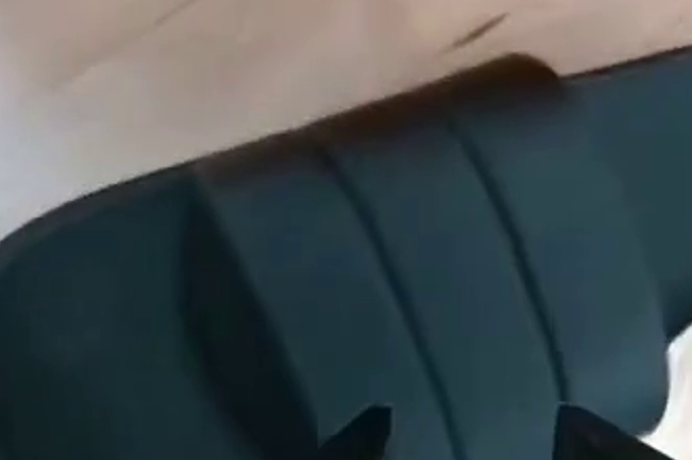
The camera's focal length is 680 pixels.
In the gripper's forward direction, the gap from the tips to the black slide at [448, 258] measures 0.034 meters.
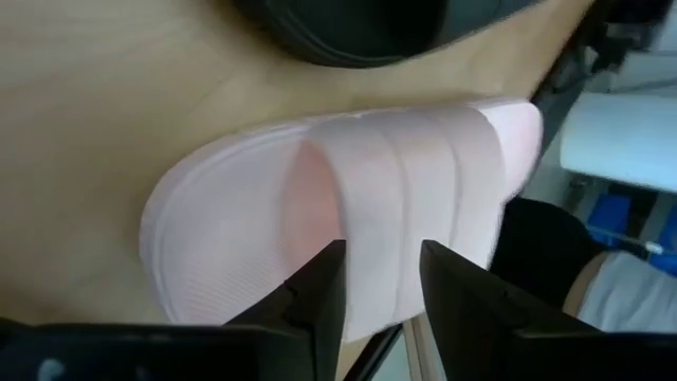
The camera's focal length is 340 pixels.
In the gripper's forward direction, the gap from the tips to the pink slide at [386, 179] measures 0.022 meters.
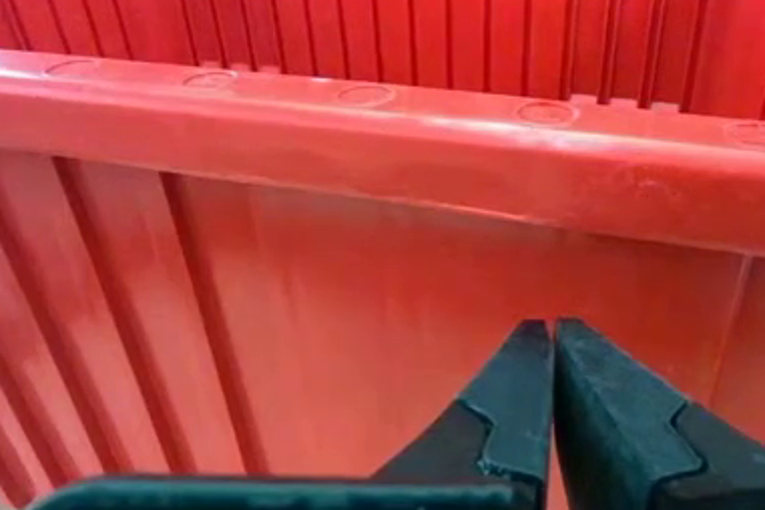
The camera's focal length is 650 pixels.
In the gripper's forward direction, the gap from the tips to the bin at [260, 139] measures 0.017 meters.
